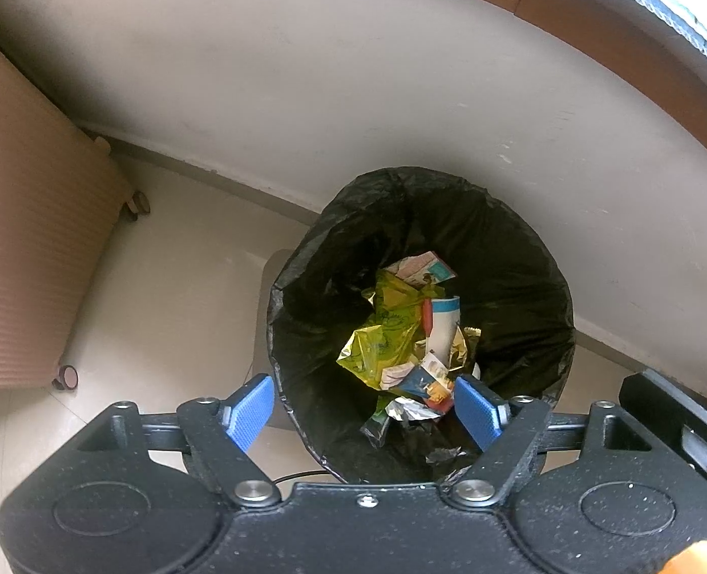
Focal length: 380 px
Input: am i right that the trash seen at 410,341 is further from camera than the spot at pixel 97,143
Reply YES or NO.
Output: NO.
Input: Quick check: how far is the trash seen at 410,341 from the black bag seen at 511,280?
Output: 13.4 cm.
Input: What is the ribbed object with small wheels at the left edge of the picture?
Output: It looks like a pinkish-brown suitcase.
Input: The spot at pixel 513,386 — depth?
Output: 37.5 cm.
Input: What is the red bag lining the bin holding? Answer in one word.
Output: It's black, holding trash.
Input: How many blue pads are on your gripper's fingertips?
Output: There are two blue pads on the fingertips.
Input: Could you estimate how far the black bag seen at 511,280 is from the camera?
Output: 38.4 cm.
